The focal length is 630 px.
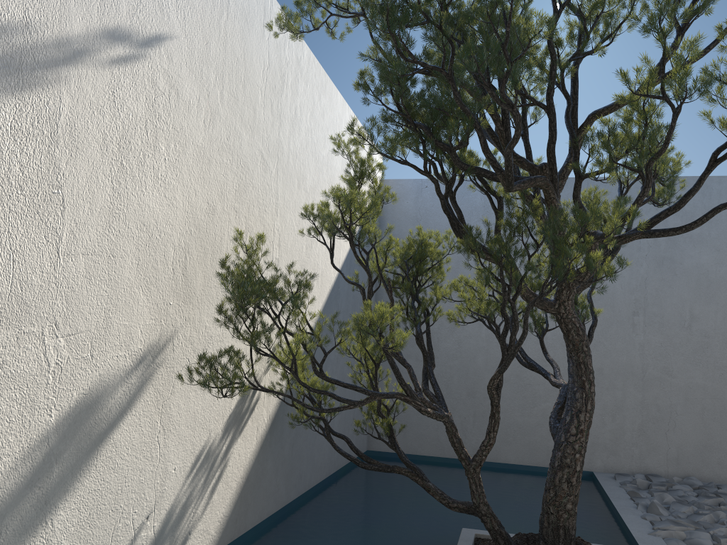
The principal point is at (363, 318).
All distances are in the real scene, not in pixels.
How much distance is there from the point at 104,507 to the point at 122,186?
1.16m

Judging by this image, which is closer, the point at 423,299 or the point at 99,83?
the point at 99,83

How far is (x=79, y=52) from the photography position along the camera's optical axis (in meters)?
2.03

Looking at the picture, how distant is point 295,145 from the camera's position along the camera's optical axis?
13.0ft

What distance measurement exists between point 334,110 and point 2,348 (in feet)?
11.4

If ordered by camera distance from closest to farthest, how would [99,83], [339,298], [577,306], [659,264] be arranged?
1. [99,83]
2. [577,306]
3. [339,298]
4. [659,264]

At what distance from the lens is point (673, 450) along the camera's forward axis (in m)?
5.65

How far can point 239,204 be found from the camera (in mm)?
3221

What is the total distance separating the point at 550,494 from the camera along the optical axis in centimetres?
303

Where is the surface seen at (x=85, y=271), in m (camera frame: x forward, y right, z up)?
(2.10, -0.93, 0.16)

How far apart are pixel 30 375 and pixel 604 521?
377cm

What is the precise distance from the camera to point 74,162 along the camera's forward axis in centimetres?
202

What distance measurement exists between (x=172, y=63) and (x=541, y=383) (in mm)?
4506

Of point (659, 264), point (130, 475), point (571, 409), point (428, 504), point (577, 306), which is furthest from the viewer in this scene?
point (659, 264)

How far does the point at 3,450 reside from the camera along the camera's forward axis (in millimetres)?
1796

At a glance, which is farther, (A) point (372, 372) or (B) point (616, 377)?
(B) point (616, 377)

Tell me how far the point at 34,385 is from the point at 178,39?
1542 mm

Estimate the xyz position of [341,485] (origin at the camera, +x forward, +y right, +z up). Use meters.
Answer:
(4.94, -0.17, -1.31)

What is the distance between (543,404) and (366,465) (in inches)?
120

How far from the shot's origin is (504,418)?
6014 mm

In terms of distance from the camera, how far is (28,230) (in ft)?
6.07

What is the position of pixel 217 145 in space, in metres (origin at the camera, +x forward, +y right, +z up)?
(2.96, -0.69, 0.81)

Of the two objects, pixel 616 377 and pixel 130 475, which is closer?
pixel 130 475
